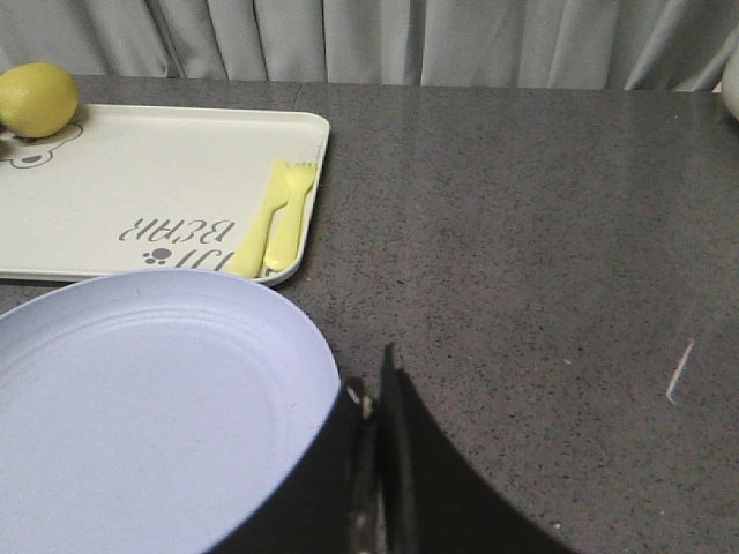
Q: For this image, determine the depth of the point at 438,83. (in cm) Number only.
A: 68
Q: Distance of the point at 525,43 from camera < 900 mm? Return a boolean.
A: True
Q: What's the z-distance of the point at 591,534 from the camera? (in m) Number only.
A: 0.27
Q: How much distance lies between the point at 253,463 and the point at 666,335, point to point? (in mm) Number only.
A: 266
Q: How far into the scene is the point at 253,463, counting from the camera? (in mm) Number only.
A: 293
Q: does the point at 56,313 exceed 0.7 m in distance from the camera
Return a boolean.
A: False
